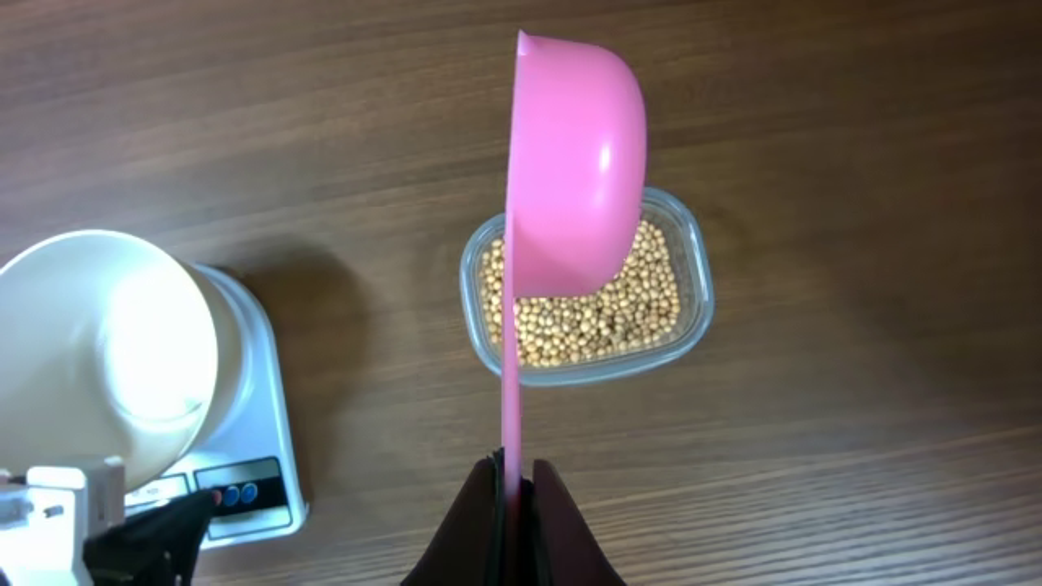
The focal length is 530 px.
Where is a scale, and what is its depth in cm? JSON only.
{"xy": [240, 464], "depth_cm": 39.6}
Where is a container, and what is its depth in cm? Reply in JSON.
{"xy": [663, 210], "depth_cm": 35.2}
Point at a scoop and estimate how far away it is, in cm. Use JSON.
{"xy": [577, 124], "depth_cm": 11.0}
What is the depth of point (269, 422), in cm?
39.7
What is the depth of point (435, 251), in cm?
42.5
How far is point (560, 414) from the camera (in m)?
0.410
